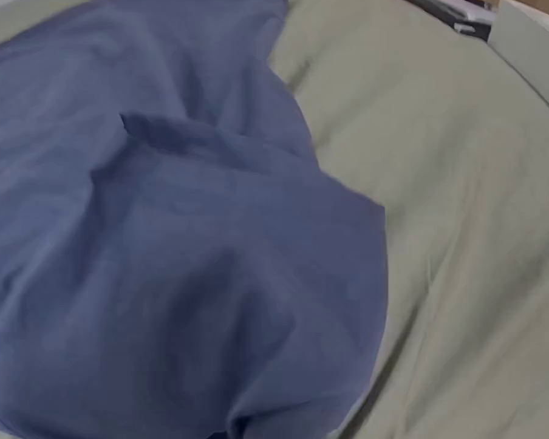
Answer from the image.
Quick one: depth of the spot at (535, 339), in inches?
4.8 inches
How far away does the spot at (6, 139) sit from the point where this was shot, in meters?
0.208 meters
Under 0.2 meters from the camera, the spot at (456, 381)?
yes
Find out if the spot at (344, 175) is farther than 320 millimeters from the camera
no
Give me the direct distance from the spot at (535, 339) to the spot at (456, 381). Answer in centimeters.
4.9 centimeters
